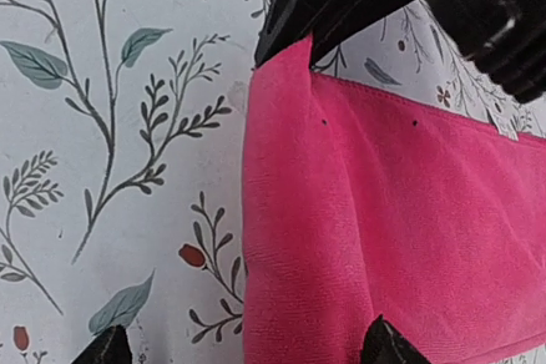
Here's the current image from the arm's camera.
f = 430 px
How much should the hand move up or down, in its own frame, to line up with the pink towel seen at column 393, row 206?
down: 2.7 centimetres
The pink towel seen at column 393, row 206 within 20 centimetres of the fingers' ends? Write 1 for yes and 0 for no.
1
